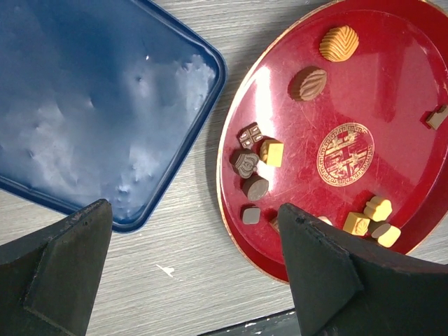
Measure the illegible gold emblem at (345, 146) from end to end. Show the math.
True span ~ 6.9 cm
Endpoints: (345, 123), (345, 185)
Span in pixels = 185 - 123 = 62 px
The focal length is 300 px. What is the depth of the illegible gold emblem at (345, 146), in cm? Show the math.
Distance = focal length * true span / span in pixels = 300 * 6.9 / 62 = 33.4 cm
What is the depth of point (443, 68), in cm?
31.9
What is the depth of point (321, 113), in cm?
30.2
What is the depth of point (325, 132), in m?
0.309
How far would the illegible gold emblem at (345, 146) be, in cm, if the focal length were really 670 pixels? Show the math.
Distance = focal length * true span / span in pixels = 670 * 6.9 / 62 = 74.6 cm
